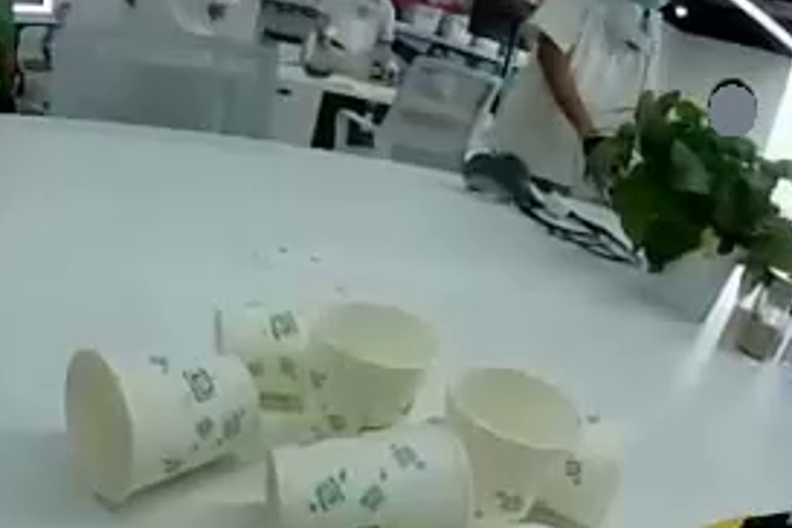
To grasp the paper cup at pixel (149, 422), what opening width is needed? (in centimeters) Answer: 5.9 cm.
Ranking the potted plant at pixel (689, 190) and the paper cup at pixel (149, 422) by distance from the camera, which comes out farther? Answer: The potted plant.
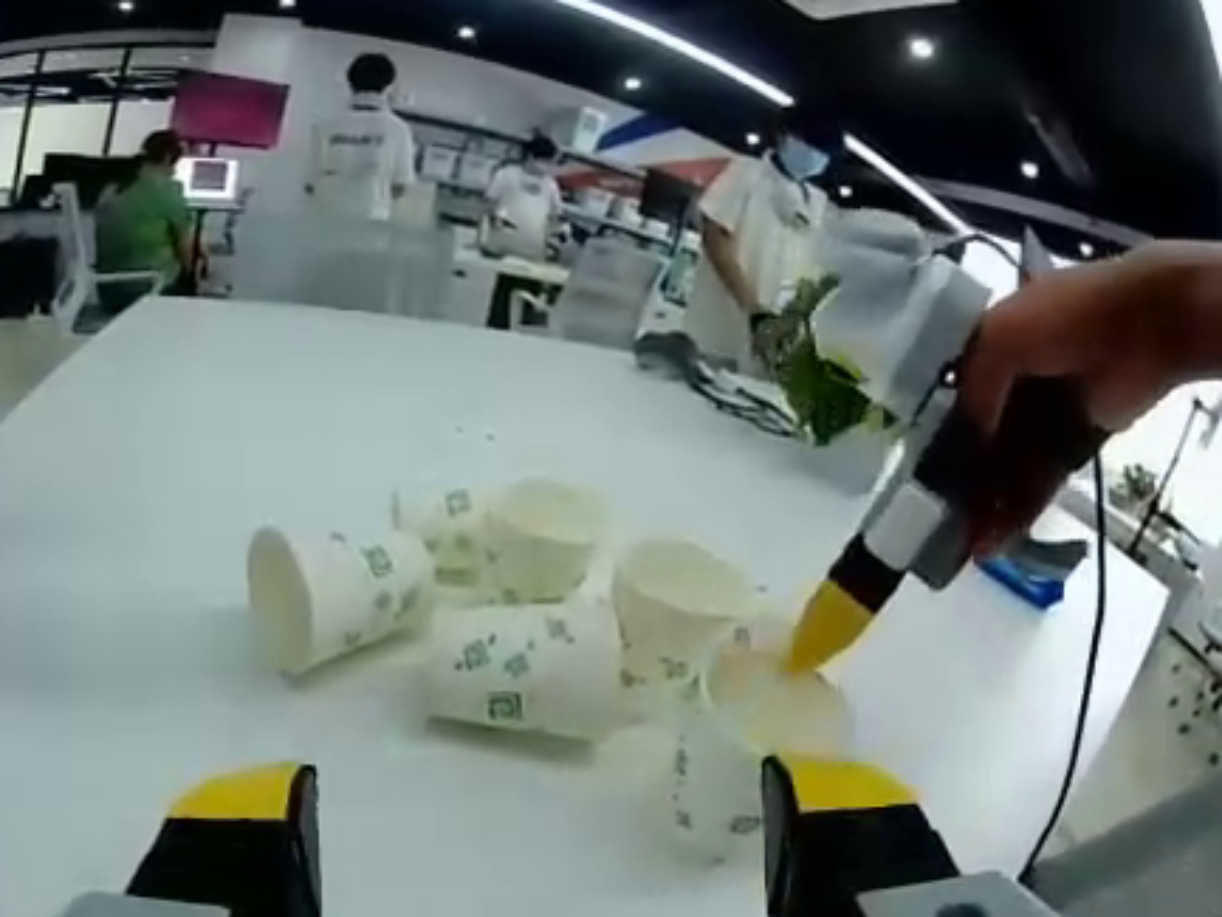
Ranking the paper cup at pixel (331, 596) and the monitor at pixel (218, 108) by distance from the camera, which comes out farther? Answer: The monitor.
